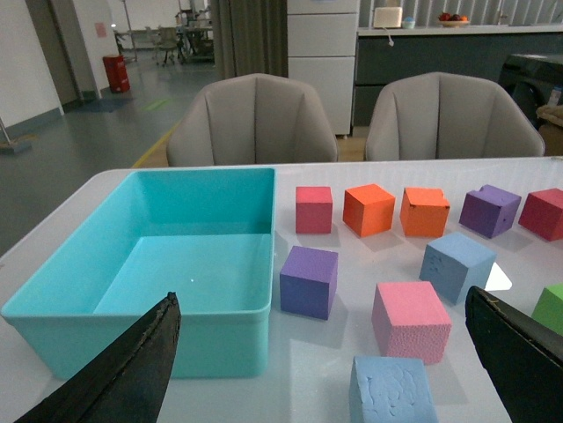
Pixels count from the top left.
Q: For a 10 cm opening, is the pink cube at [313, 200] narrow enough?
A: yep
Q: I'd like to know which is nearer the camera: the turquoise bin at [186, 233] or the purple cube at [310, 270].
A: purple cube
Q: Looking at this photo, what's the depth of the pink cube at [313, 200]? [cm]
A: 55.9
